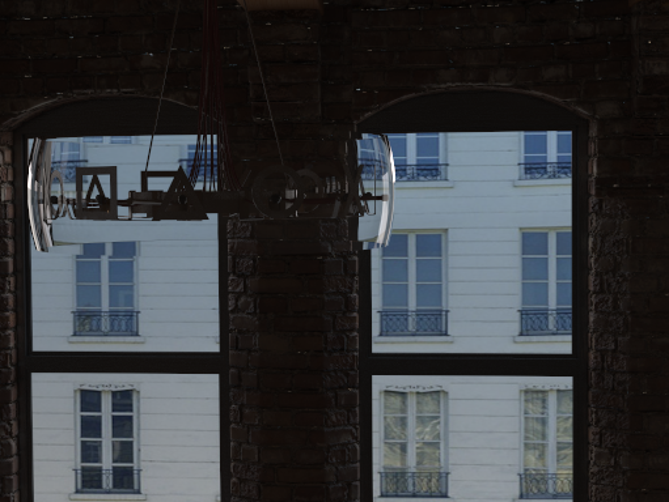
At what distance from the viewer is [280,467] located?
4.74 m

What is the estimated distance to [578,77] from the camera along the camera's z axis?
454 centimetres

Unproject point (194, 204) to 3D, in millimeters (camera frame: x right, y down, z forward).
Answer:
(-263, -87, 2162)

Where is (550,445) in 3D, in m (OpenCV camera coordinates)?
(0.89, 0.80, 4.84)

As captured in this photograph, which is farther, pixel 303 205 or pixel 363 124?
pixel 363 124

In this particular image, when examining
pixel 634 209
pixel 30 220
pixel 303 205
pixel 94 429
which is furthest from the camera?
pixel 94 429

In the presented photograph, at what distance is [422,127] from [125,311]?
1.48 metres

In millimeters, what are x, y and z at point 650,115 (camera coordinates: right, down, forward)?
(1195, -515, 4459)

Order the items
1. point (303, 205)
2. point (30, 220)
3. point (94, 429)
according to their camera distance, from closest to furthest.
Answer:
point (303, 205)
point (30, 220)
point (94, 429)

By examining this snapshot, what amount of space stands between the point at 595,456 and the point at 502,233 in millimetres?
973

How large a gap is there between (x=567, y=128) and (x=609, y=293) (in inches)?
27.2

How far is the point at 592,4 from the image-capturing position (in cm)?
452

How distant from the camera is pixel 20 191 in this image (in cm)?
489

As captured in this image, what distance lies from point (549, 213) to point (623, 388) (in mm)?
763

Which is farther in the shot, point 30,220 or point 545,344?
point 545,344

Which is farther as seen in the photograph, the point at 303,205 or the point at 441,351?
the point at 441,351

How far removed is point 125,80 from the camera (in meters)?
4.64

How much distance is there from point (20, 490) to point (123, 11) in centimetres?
210

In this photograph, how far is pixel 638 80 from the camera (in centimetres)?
440

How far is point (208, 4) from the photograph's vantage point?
253 centimetres

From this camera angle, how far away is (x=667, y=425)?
4.64 m

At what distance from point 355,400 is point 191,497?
32.9 inches

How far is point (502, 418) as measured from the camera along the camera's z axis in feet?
15.9
